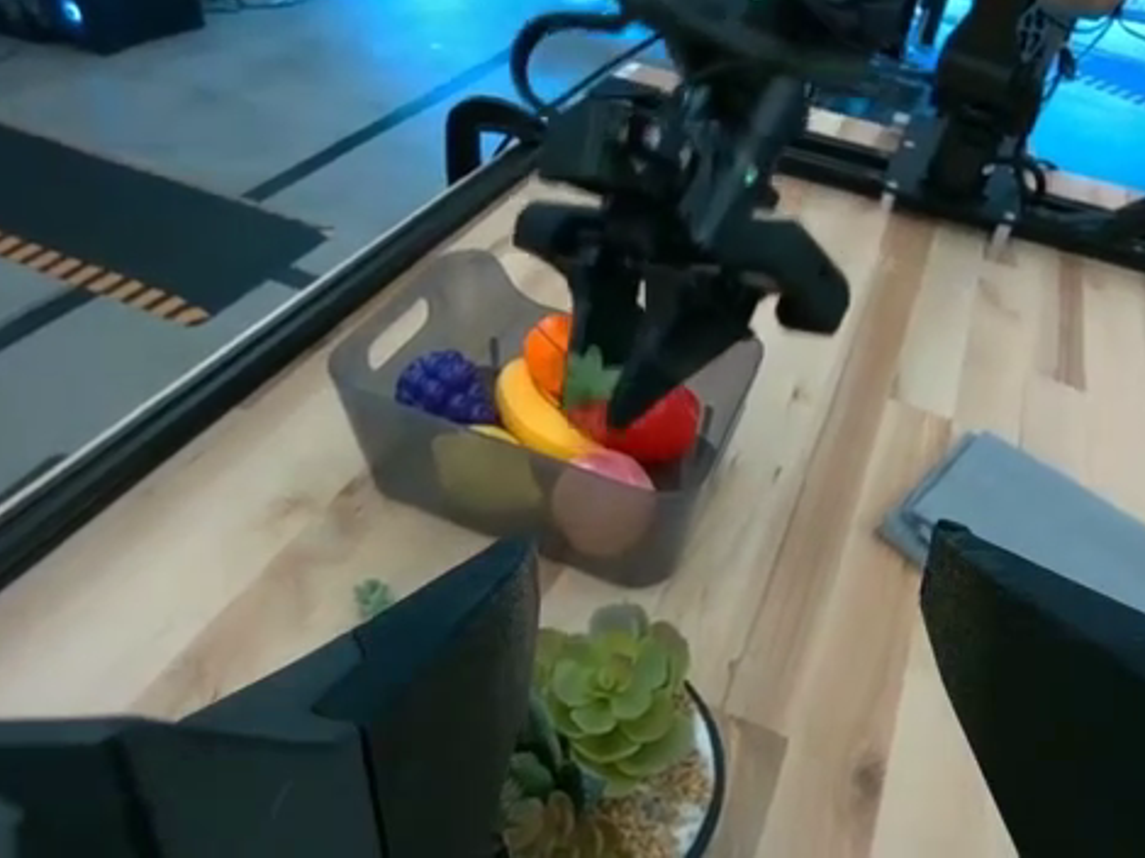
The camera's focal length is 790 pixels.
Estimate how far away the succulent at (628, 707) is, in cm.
29.3
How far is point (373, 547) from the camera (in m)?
0.41
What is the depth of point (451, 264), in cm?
46.1
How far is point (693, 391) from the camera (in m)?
0.46
